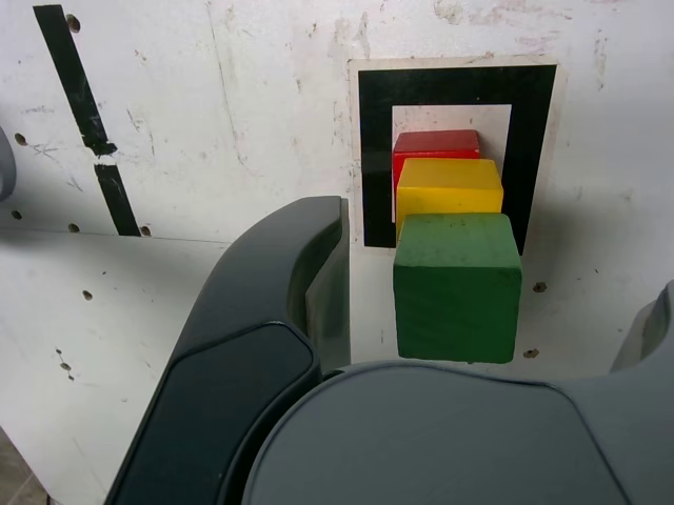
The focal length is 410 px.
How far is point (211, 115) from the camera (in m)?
0.250
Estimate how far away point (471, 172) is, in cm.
17.3
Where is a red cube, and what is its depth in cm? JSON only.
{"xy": [450, 142], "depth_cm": 20.3}
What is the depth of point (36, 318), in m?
0.391
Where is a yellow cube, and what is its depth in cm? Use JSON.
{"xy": [434, 186], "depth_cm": 16.3}
